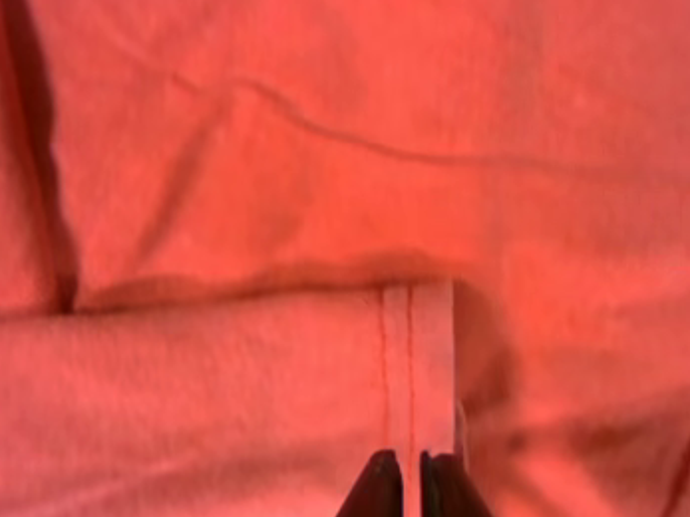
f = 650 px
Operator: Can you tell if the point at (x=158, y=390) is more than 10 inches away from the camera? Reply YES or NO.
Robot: NO.
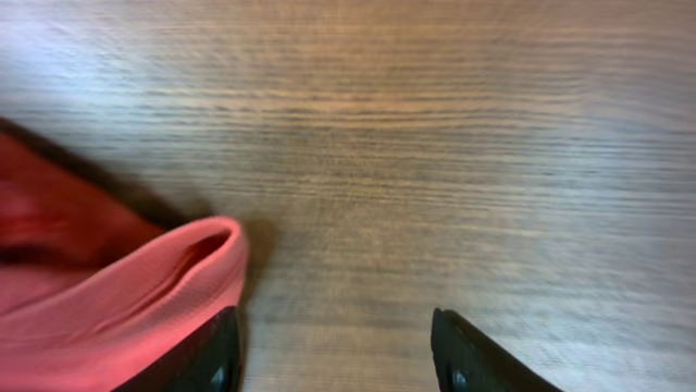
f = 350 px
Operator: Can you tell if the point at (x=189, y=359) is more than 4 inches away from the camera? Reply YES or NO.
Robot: NO.
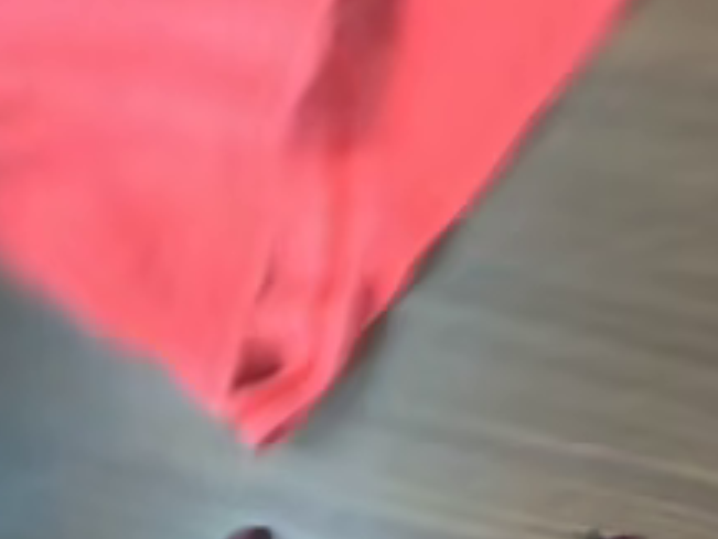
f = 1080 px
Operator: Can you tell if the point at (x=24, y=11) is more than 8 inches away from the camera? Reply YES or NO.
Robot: YES.
